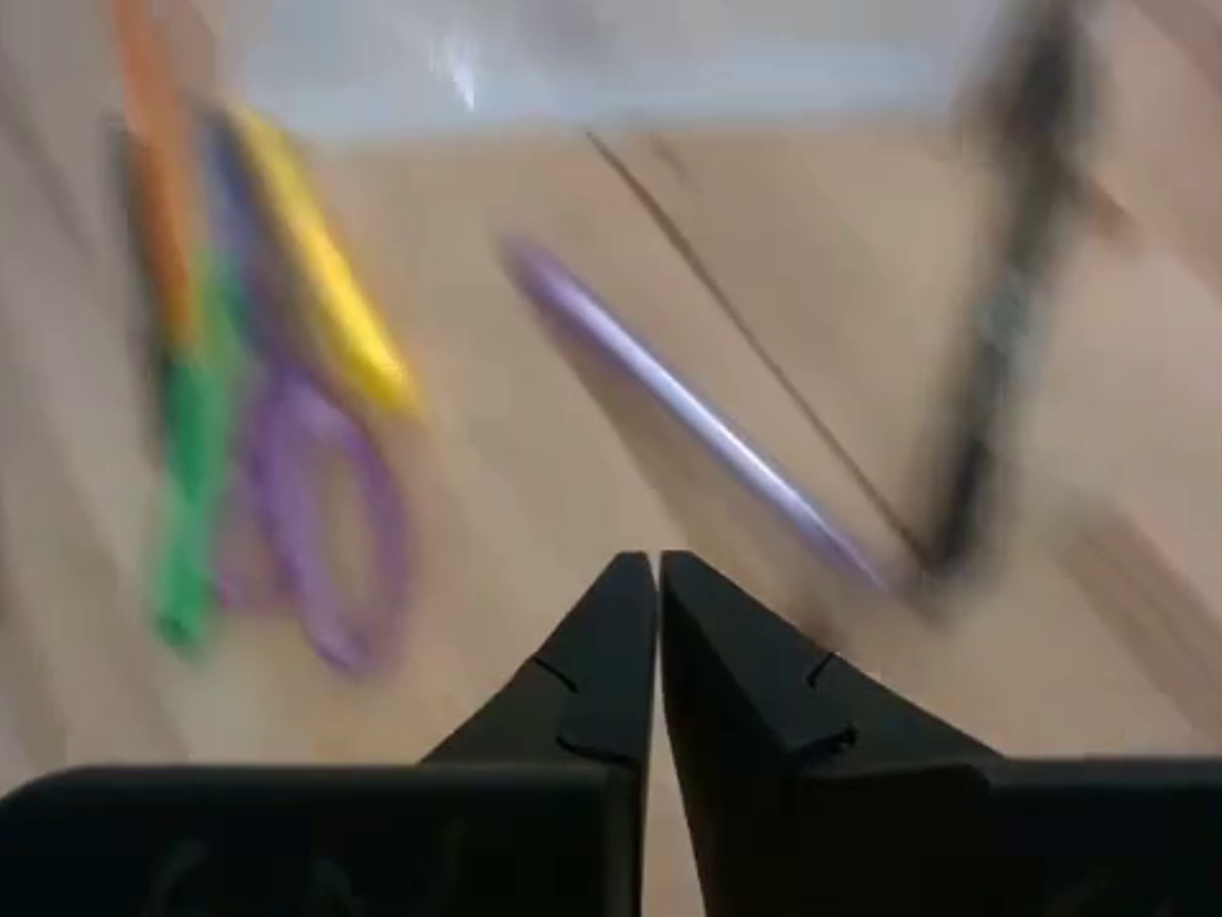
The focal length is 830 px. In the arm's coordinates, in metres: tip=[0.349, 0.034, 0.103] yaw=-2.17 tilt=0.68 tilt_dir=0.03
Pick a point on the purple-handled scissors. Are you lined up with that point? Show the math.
Purple-handled scissors: at (299, 424)
Where the gripper would land if it went straight down: (827, 603)
Error right in the image ~ -0.170 m
Error up in the image ~ 0.059 m
Image right, in the arm's axes = (cos(yaw), sin(yaw)) = (cos(-2.17), sin(-2.17)) = (-0.564, -0.826)
Image up, in the arm's axes = (-sin(yaw), cos(yaw)) = (0.826, -0.564)
Move = error right * image right + error up * image up = -0.170 * (-0.564, -0.826) + 0.059 * (0.826, -0.564) = (0.145, 0.107) m
Target = tip + move = (0.349, 0.034) + (0.145, 0.107) = (0.494, 0.141) m
Distance to move = sqrt(0.145**2 + 0.107**2) = 0.180 m
Lined up (within 0.02 m)? 0.180 >= 0.02, so no
